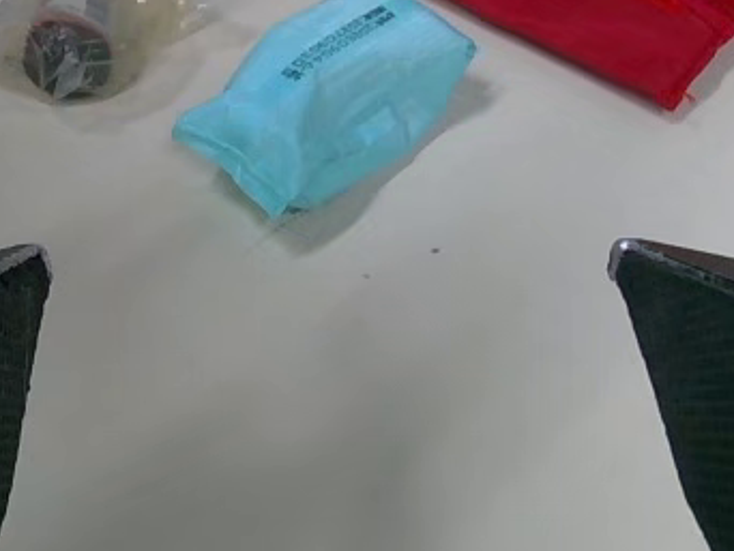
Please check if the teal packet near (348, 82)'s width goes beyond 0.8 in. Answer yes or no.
Yes.
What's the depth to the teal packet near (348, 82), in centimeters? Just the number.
22.4
